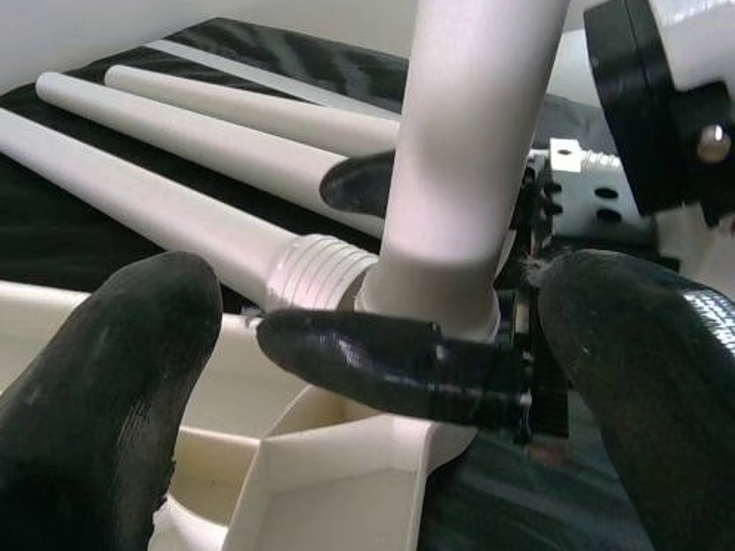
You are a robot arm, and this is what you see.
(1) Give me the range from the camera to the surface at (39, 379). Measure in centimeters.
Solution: 6.2 cm
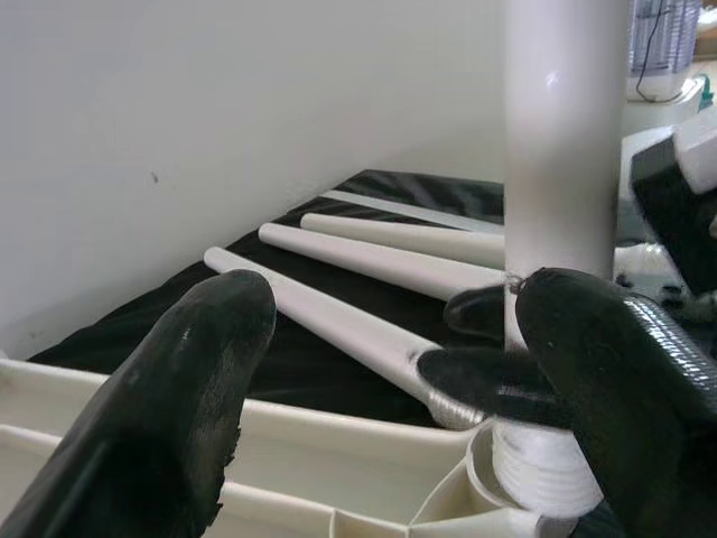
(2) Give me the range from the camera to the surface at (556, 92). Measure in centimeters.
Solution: 14.6 cm
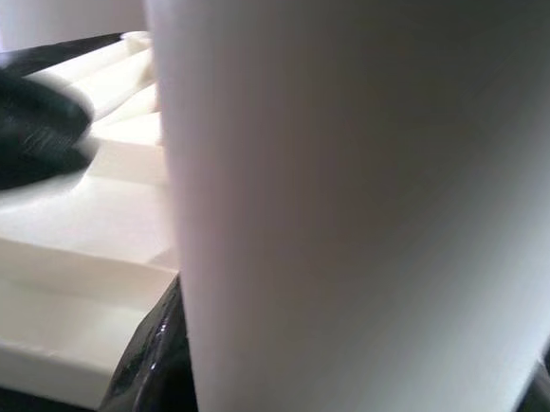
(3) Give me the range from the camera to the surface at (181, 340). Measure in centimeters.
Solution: 6.2 cm
